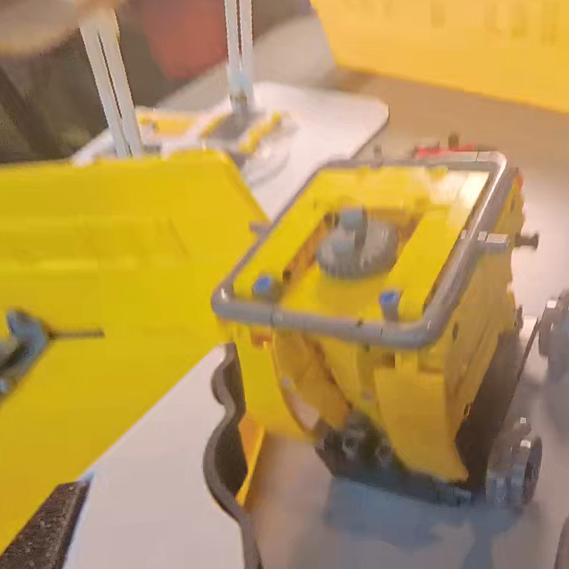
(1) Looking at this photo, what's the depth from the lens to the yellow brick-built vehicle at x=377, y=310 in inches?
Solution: 6.6 inches
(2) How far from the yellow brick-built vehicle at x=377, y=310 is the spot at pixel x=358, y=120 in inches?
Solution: 13.5 inches
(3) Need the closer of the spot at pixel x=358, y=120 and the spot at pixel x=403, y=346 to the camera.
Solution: the spot at pixel x=403, y=346
